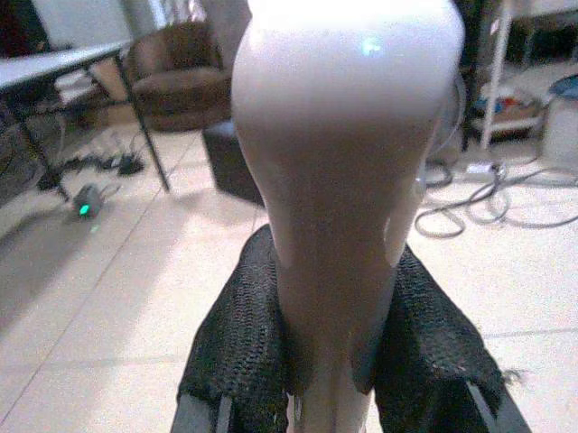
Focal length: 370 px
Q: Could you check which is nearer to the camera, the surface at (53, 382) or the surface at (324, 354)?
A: The surface at (324, 354) is in front.
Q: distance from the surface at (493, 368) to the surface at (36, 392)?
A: They're about 1129 mm apart.
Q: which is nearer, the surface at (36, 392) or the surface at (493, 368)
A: Should be the surface at (493, 368).
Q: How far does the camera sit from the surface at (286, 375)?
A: 60 mm, roughly.
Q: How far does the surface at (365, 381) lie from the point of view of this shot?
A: The camera is 72 mm from the surface at (365, 381).
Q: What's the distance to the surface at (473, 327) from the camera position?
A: The surface at (473, 327) sits about 69 mm away.
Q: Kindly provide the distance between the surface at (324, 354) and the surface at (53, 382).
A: Just about 1103 mm.
